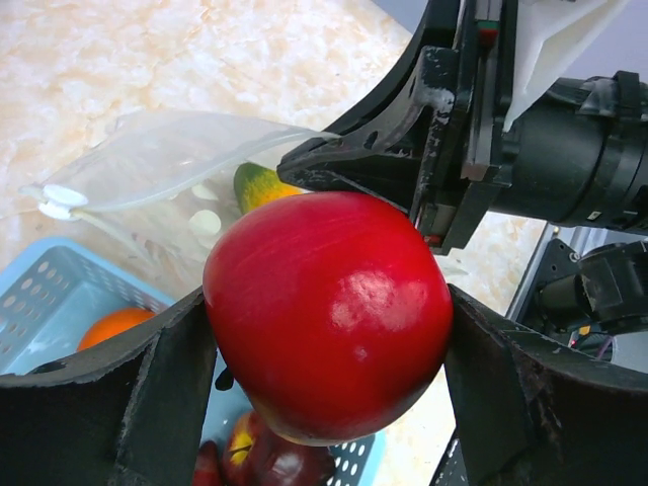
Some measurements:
[request] At a constant speed, which of the red apple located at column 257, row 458 or the red fruit located at column 327, row 296 would the camera reach sooner if heading straight for it?
[reply] The red fruit
[request] Turn the image a quarter turn anticlockwise: which of the red fruit located at column 327, row 296 or the red apple is then nearer the left-hand edge?
[reply] The red fruit
[request] If a function returns true when its first argument is nearer the camera, does `check(the red fruit located at column 327, row 296, the red apple)` return true?
[reply] Yes
